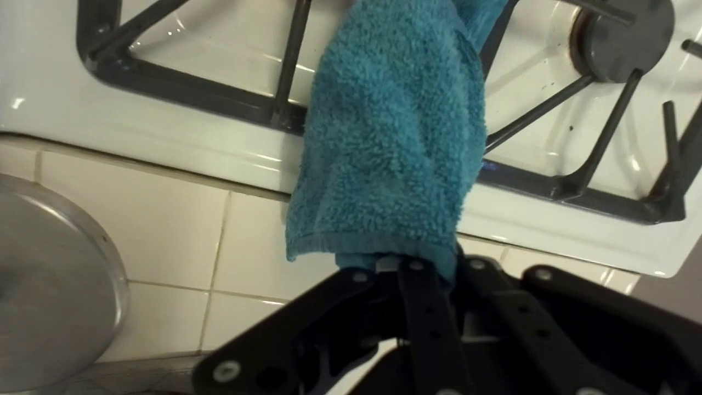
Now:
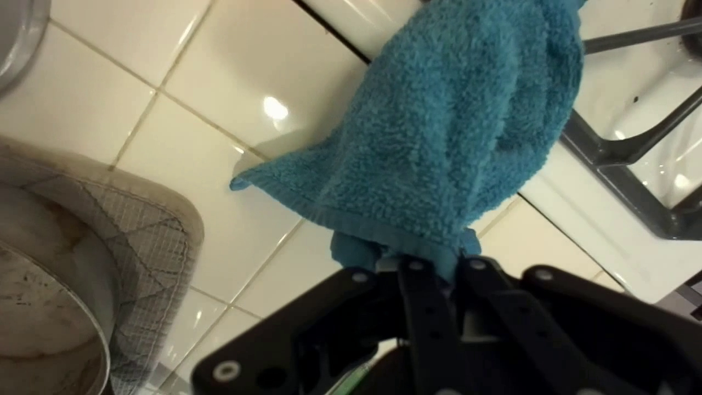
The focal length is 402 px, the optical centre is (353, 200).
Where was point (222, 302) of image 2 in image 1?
out of view
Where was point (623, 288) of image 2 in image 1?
[636, 274]
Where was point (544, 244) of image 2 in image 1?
hidden
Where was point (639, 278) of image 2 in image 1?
[646, 261]
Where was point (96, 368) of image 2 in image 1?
out of view
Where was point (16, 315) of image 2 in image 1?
out of view
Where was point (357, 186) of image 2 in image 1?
moved
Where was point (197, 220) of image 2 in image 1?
hidden
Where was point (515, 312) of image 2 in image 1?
on the gripper
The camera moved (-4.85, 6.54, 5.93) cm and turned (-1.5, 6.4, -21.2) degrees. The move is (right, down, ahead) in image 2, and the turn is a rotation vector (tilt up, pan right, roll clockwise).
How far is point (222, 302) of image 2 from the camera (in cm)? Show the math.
Match in image 1: out of view, so can't triangulate
Depth by eye ≈ 28.6 cm
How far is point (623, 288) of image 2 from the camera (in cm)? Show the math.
Match in image 1: (636, 274)
Lens distortion: small
With the camera's turn undone = (636, 274) rotated by (1.5, -6.4, 21.2) degrees = (533, 342)
Shift in x = 533 − 623 = -90 px
Pixels from centre = 533 − 353 = 180 px
Depth = (focal length × move right − pixels from centre × move ahead) ÷ shift = (402 × (-4.85) − 180 × 5.93) ÷ (-90) = (-1949.7 − 1067.4) ÷ (-90) = -3017.1 ÷ (-90) = 33.5 cm
